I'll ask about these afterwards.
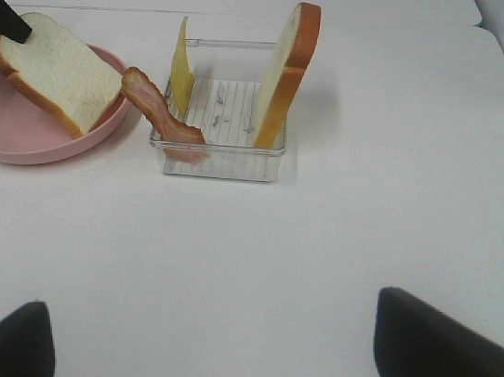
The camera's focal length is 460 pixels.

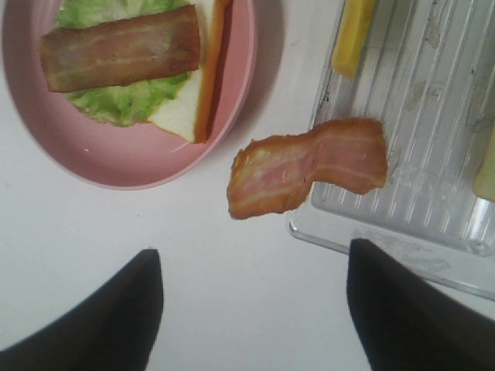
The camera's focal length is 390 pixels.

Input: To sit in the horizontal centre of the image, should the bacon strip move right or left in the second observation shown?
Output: left
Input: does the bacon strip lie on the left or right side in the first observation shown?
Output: left
